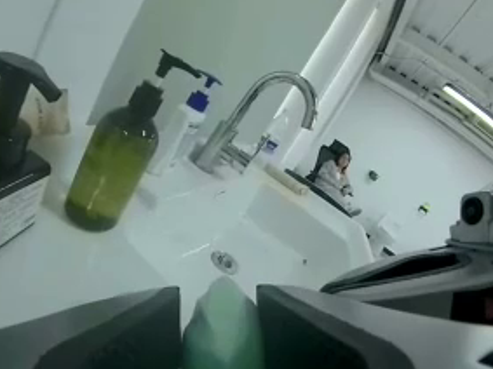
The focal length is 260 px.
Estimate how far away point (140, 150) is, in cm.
22.5
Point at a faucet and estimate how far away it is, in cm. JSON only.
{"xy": [218, 148], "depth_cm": 52.2}
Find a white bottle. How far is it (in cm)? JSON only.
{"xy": [180, 133], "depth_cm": 36.4}
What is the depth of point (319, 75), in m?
1.65
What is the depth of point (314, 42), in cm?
146.9
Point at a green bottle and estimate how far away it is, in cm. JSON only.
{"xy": [126, 136], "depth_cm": 21.3}
